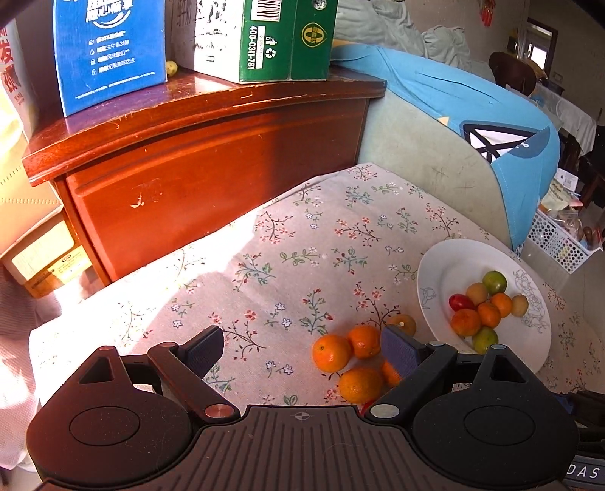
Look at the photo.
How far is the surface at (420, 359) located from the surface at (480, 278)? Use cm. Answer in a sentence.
A straight line from the surface at (420, 359) to the surface at (480, 278) would be 28.0 centimetres long.

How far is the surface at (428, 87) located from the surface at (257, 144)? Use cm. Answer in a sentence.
A straight line from the surface at (428, 87) to the surface at (257, 144) would be 27.5 centimetres long.

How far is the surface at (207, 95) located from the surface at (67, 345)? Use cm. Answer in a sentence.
A straight line from the surface at (207, 95) to the surface at (67, 345) would be 28.1 centimetres long.

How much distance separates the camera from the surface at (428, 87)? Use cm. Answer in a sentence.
From where the picture was taken, the surface at (428, 87) is about 33.8 centimetres away.

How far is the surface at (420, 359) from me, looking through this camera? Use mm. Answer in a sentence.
The surface at (420, 359) appears at a camera distance of 97 millimetres.

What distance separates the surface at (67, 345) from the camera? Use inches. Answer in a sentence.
The distance from the camera to the surface at (67, 345) is 7.9 inches.

